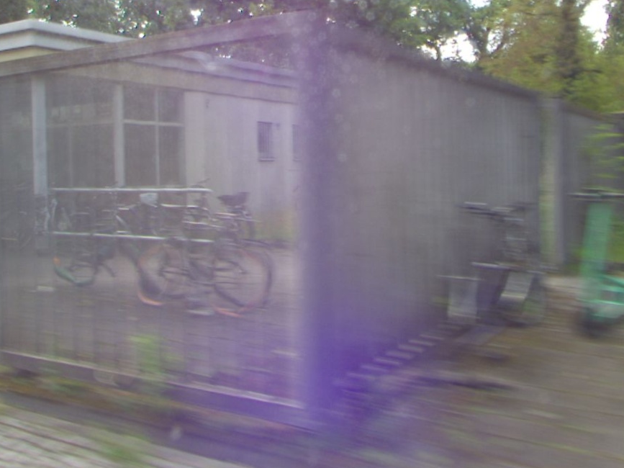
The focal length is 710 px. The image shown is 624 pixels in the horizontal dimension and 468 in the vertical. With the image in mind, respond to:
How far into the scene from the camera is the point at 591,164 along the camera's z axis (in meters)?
10.8

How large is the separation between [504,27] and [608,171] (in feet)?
45.5

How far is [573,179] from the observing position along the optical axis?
9.74 m

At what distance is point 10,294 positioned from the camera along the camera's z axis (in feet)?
16.9

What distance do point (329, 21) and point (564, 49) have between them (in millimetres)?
25404

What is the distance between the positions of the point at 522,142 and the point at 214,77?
4480mm

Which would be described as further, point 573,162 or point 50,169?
point 573,162

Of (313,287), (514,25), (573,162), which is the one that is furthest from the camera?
(514,25)

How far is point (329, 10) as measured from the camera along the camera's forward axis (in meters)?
3.71

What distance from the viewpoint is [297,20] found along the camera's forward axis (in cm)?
361

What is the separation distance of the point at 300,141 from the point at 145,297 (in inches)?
170

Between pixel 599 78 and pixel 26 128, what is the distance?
2704cm

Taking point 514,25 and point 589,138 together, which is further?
point 514,25

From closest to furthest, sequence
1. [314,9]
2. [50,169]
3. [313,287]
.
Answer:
[314,9]
[50,169]
[313,287]

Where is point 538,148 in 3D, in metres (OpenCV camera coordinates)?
(2.51, -0.92, 7.92)

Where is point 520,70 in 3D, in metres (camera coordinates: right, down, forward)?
(8.17, -6.21, 27.86)

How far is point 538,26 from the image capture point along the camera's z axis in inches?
1044

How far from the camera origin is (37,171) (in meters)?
4.80

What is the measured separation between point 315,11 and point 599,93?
24.0 metres

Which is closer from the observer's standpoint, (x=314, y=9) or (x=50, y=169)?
(x=314, y=9)

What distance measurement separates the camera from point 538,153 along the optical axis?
7.91 meters

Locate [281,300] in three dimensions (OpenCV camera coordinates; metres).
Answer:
(-0.33, 0.66, 7.46)

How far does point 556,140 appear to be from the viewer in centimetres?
887
